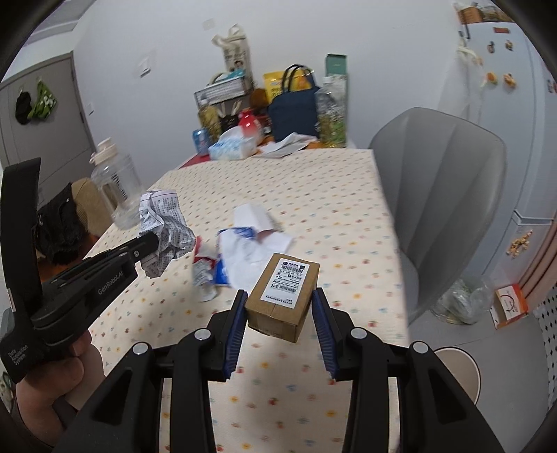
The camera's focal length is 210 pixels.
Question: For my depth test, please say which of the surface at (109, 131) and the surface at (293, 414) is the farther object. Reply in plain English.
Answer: The surface at (109, 131), it's more distant.

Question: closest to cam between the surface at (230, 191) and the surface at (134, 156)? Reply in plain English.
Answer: The surface at (230, 191).

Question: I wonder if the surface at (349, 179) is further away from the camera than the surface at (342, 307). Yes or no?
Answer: Yes.

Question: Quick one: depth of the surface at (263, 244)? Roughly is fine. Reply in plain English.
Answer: 30cm from the camera.

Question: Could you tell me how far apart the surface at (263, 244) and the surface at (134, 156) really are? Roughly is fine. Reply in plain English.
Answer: approx 150cm

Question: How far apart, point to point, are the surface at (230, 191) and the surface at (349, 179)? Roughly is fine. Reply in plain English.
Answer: Straight line: 27cm.

